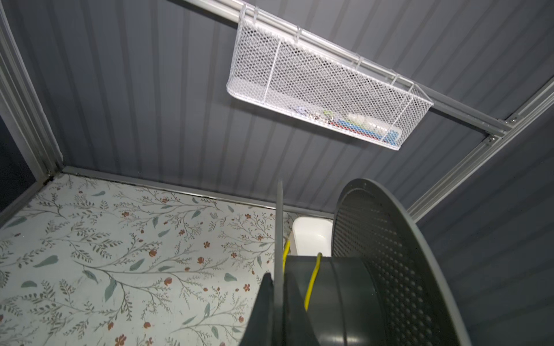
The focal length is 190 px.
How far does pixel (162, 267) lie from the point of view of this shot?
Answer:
43.2 centimetres
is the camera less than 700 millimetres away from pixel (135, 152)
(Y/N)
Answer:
Y
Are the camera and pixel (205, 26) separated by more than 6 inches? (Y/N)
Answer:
Y
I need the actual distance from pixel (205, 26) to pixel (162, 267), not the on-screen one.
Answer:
48.1 centimetres
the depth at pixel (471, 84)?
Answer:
48.8 centimetres
